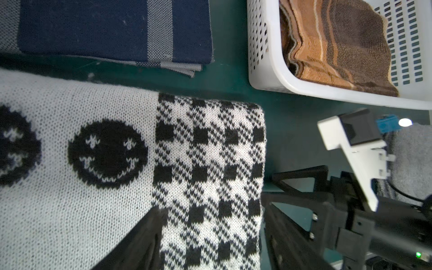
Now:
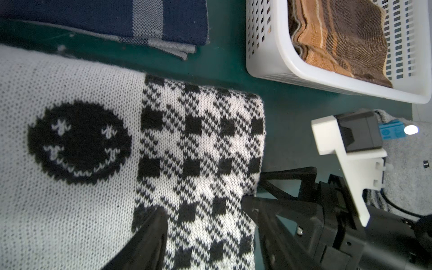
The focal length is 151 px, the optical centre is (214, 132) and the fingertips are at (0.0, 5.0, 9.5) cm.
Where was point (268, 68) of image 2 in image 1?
[268, 82]
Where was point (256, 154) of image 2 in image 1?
[258, 160]
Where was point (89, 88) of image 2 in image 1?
[114, 108]
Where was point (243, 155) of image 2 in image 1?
[247, 162]
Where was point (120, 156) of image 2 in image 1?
[139, 165]
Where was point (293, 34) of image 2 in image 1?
[290, 51]
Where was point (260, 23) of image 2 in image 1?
[259, 43]
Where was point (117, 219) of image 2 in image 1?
[136, 219]
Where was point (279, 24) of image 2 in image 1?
[273, 46]
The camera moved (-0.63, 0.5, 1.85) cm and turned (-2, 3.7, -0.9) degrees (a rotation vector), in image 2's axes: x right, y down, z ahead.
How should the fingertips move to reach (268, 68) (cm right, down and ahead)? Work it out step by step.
Same point in image 1: (268, 82)
Lens distortion: small
Without the rotation = (268, 82) rotated by (2, -3.7, 0.9) degrees = (259, 78)
Parallax in y = 78 − 68 = 10 px
Pixels from centre = 78 − 132 = -54 px
Depth = (focal length × move down − pixels from centre × move ahead) ÷ parallax = (151 × 0.5 − (-54) × 1.85) ÷ 10 = (75.5 − (-99.9)) ÷ 10 = 175.4 ÷ 10 = 17.5 cm
Right of the camera ≈ 6.3 cm
Down from the camera ≈ -7.0 cm
Offset = (right, down, depth) − fingertips = (6.3, -7.0, 17.5) − (0.0, 5.0, 9.5) = (6.3, -12.0, 8.0) cm
Between the fingers? no
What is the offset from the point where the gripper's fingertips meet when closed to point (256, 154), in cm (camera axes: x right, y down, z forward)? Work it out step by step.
Same point in image 1: (258, 160)
Lens distortion: small
Without the rotation = (258, 160) rotated by (2, -3.7, 0.9) degrees = (247, 155)
Parallax in x = 247 − 256 = -9 px, too small to triangulate
Depth by eye ≈ 18.1 cm
Right of the camera ≈ 5.0 cm
Down from the camera ≈ 2.4 cm
Offset = (right, down, depth) − fingertips = (5.0, 2.4, 18.1) − (0.0, 5.0, 9.5) = (5.0, -2.6, 8.6) cm
Between the fingers? no
